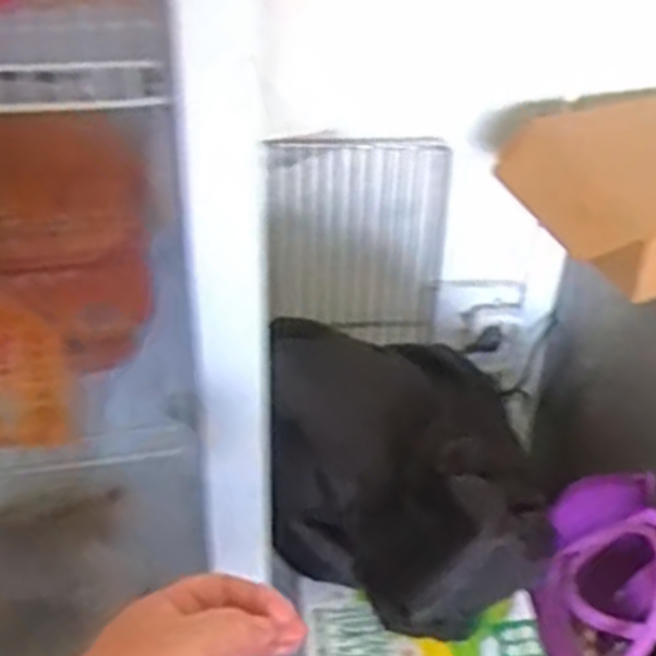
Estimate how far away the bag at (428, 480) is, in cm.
89.8
